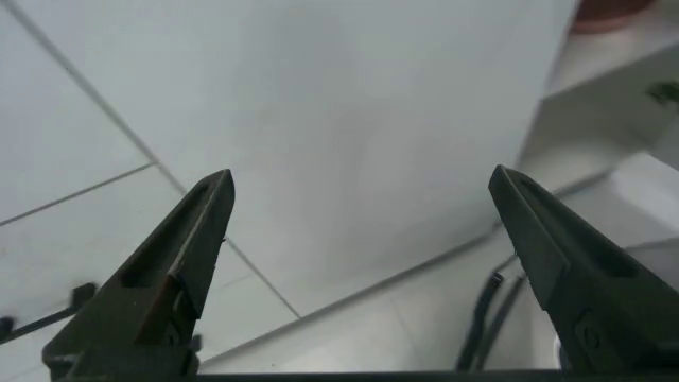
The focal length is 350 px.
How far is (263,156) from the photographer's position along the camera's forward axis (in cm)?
27.2

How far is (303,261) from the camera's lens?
0.432 m

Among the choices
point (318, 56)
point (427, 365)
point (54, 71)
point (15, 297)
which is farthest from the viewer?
point (427, 365)

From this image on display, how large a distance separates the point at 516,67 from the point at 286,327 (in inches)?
23.21

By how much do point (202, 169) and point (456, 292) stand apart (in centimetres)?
56.3

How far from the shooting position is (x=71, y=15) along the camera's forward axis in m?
0.160

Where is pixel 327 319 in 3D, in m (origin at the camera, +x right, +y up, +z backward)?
(-0.023, -0.238, -0.678)

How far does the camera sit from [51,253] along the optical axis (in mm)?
268

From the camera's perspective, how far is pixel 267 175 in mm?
290

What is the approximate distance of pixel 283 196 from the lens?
319 mm

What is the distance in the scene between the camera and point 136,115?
0.683 ft

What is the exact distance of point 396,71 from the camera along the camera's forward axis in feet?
0.844

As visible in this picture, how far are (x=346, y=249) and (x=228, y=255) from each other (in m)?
0.155

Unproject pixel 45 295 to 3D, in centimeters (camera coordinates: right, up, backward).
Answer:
(-26.1, -8.6, -30.3)

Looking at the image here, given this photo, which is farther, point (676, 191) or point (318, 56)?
point (676, 191)

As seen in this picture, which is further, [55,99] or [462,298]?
[462,298]

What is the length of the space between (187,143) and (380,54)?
0.147 m

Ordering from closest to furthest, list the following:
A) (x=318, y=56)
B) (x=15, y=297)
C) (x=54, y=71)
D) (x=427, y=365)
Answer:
(x=54, y=71)
(x=318, y=56)
(x=15, y=297)
(x=427, y=365)

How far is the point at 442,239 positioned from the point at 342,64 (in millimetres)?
388

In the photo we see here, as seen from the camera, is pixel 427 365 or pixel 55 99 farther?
pixel 427 365

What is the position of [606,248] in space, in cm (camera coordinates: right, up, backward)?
(6.9, -1.3, -8.8)

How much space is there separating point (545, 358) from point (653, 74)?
1.701 ft

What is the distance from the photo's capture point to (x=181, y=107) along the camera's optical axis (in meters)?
0.215
